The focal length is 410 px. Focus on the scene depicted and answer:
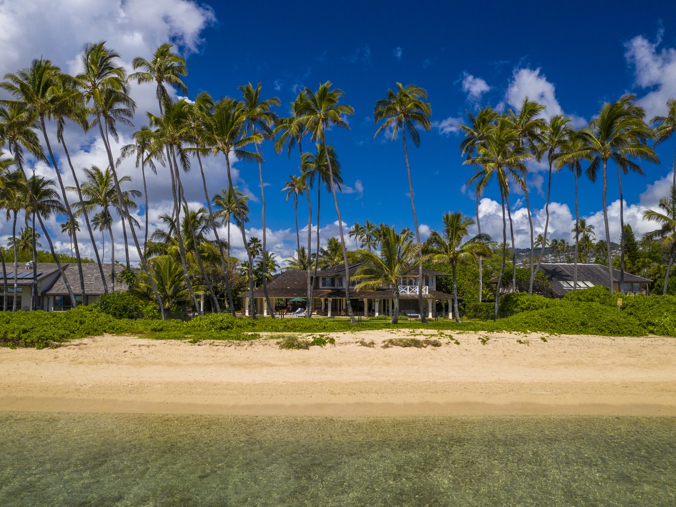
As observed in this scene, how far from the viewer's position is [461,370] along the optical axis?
12.7 metres

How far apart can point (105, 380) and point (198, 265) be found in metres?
24.3

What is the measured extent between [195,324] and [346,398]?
1123 centimetres

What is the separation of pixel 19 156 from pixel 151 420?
25.0 meters

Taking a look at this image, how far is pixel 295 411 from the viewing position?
388 inches

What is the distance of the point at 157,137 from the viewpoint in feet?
80.8

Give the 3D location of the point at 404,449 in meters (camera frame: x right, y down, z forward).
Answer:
(1.27, 3.74, 7.82)

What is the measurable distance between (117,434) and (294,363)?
569 centimetres

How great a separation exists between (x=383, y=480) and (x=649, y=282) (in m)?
46.8

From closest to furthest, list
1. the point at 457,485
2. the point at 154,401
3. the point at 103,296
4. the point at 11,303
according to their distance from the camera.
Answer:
1. the point at 457,485
2. the point at 154,401
3. the point at 103,296
4. the point at 11,303

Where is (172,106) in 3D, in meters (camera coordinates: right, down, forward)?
(-9.74, -8.61, 24.23)

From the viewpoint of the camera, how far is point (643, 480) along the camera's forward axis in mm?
6878

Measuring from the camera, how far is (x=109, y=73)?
75.5ft

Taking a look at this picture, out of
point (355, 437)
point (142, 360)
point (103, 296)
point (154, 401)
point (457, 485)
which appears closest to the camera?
point (457, 485)

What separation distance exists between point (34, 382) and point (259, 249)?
48673 mm

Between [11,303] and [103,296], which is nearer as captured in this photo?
[103,296]

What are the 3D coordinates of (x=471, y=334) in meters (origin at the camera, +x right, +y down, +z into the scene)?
(5.60, 3.41, 17.16)

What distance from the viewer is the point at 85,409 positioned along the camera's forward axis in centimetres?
996

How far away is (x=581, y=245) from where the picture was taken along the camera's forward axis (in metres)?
78.0

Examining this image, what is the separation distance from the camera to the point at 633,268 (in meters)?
55.6

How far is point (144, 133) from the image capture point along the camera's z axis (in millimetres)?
25023

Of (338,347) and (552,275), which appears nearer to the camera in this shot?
(338,347)

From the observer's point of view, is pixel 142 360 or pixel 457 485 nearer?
pixel 457 485
